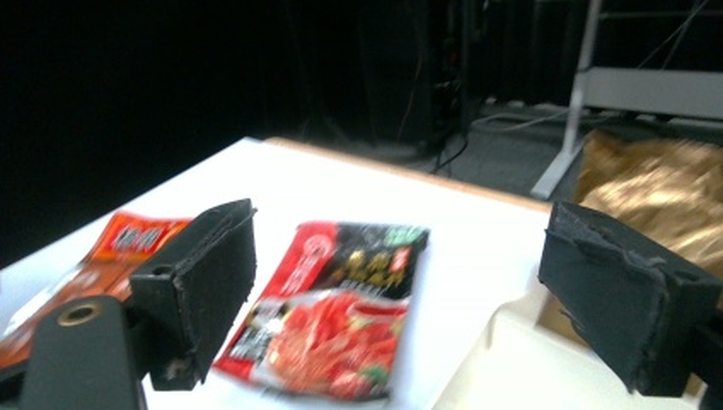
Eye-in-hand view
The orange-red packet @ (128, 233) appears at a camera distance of 50.4 cm.
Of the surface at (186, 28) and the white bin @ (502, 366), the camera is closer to the white bin @ (502, 366).
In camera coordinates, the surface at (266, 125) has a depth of 163.5 cm.
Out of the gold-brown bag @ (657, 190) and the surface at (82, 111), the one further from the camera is the surface at (82, 111).
